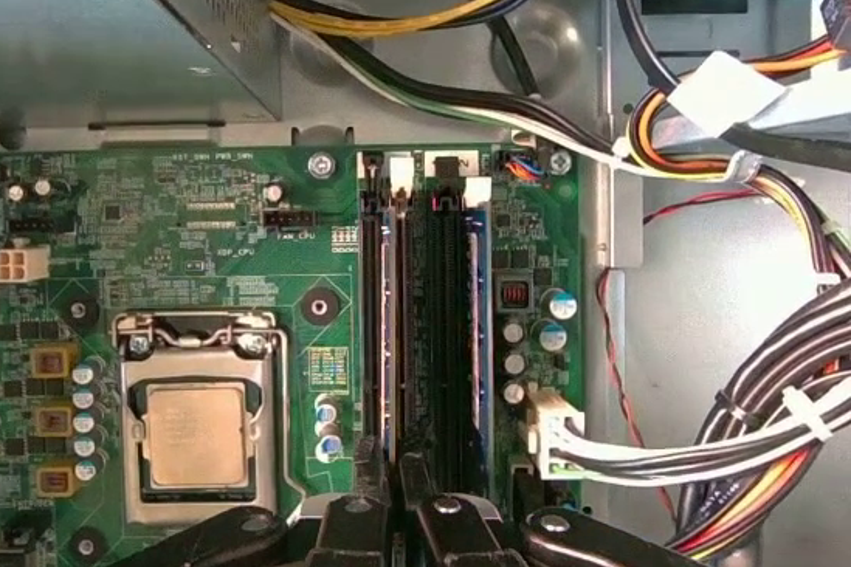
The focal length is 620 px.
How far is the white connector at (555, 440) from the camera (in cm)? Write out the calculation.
Physical span: about 2.5 cm
Opposite edges: (554, 389), (556, 479)
Span in pixels = sqrt((556 - 554)^2 + (479 - 389)^2) = 90 px
Distance from the camera = focal length * physical span / span in pixels = 620 * 2.5 / 90 = 17.2 cm
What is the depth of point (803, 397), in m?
0.135
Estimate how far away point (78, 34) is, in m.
0.095
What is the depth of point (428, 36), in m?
0.200
